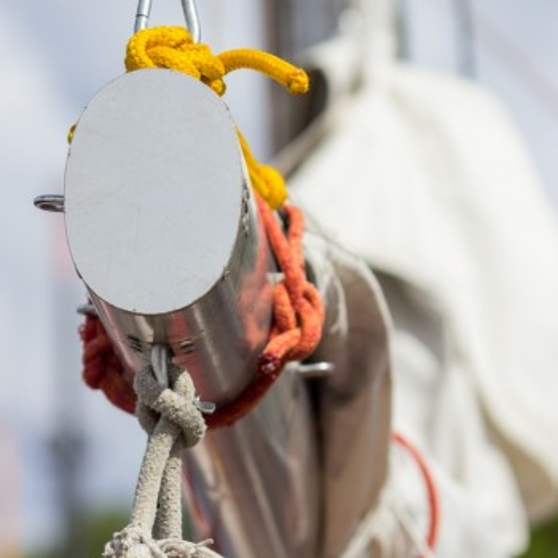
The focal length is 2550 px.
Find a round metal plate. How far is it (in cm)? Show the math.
Location: (152, 193)
Edges: (145, 314), (161, 69)
Apparent size = sqrt((161 - 145)^2 + (314 - 69)^2) = 246 px
Physical size: about 15.0 cm
Distance from the camera = focal length * physical size / apparent size = 2550 * 15.0 / 246 = 155.5 cm
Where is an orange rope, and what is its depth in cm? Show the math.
Location: (281, 338)
Edges: (106, 392), (313, 287)
Apparent size = sqrt((313 - 106)^2 + (392 - 287)^2) = 232 px
Physical size: about 16.1 cm
Distance from the camera = focal length * physical size / apparent size = 2550 * 16.1 / 232 = 177.0 cm
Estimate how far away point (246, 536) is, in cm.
205.7
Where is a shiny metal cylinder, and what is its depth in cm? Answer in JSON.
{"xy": [193, 300], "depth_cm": 156.2}
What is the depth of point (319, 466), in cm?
208.4
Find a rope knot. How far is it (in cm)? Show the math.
Location: (212, 75)
Edges: (150, 27), (286, 190)
Apparent size = sqrt((286 - 150)^2 + (190 - 27)^2) = 212 px
Physical size: about 13.4 cm
Distance from the camera = focal length * physical size / apparent size = 2550 * 13.4 / 212 = 161.2 cm
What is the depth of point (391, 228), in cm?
289.4
